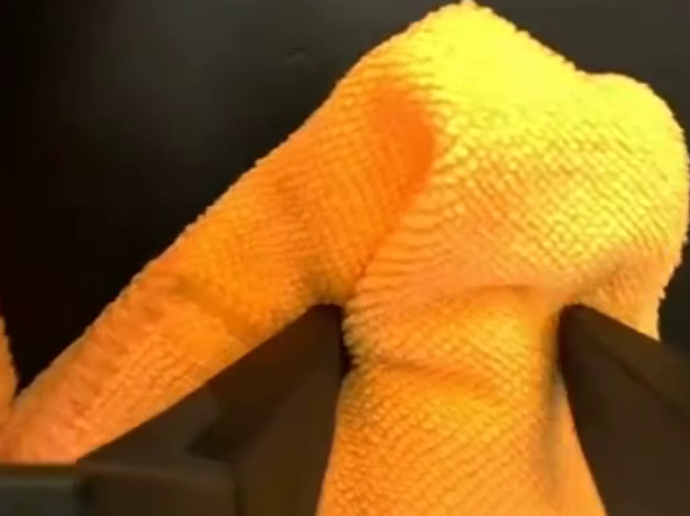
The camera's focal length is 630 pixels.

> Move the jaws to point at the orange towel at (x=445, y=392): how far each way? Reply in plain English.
Needs 0.2 cm left and 0.3 cm down to point at the orange towel at (x=445, y=392).
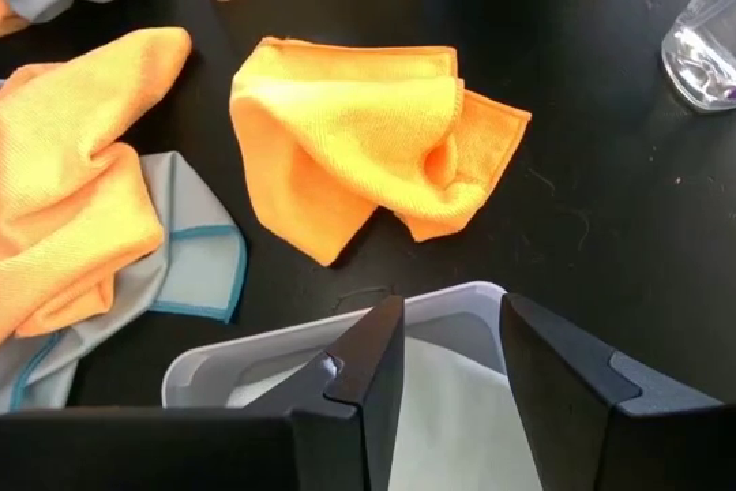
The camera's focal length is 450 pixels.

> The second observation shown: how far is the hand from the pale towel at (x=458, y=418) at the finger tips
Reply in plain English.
My estimate: 14.8 cm.
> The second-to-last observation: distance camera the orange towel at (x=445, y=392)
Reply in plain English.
9.8 cm from the camera.
